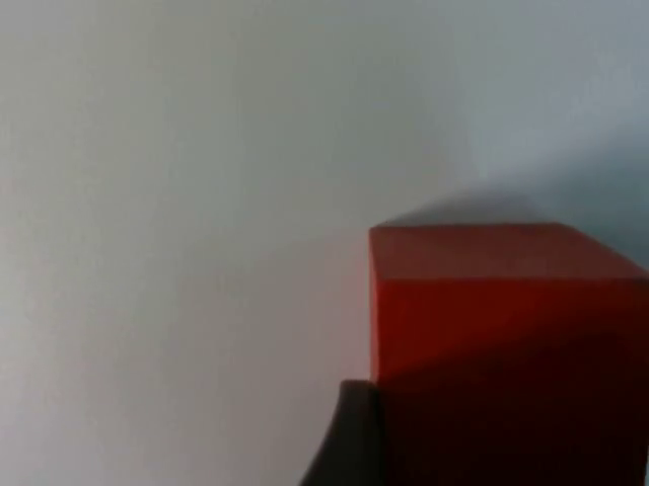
Q: Using depth, how far is point (617,367) from the cube near (497,324), in mm?
A: 22
Q: Using depth, how far is point (615,440) from point (277,231), in mm?
A: 90
Q: Using depth, how far is point (548,15) from point (63,353), in mm?
A: 150
Q: Using depth, how far is point (643,377) from point (409,51), in mm?
A: 88
Q: what is distance of point (615,440) to the camera
Use mm.
A: 110
